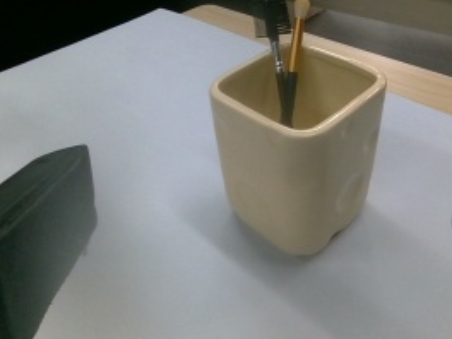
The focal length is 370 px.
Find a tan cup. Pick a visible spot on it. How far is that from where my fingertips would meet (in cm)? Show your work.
Where the fingertips would meet: at (268, 154), depth ≈ 11.2 cm
Tan cup: at (297, 170), depth ≈ 19.1 cm
Forward = object depth − fingertip depth = 19.1 − 11.2 = 7.9 cm
Right of the fingertips ≈ 2.1 cm
Down from the fingertips ≈ 1.3 cm
Straight-line distance = √(forward² + right² + down²) = √(7.9² + 2.1² + 1.3²) = 8.3 cm
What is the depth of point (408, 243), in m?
0.248
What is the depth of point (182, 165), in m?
0.331
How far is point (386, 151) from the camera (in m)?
0.320
